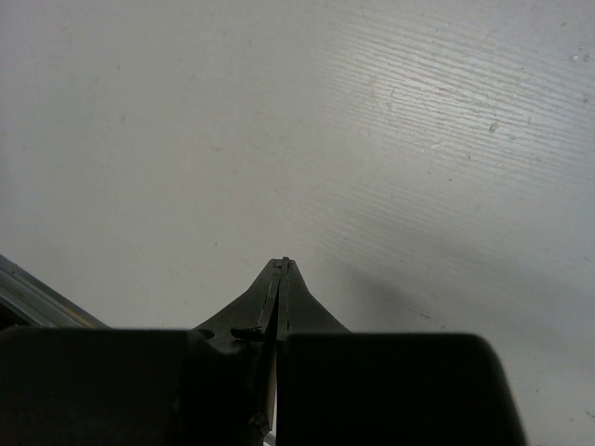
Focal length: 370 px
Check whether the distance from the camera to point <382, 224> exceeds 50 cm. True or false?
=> False.
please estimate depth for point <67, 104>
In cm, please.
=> 34.9 cm.
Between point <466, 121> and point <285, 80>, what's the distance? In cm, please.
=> 12.7 cm.
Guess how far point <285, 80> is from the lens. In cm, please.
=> 26.4 cm.
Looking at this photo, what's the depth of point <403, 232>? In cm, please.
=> 24.7 cm.
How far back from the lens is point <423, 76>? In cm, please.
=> 23.0 cm.
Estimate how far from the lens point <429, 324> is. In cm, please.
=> 24.8 cm.
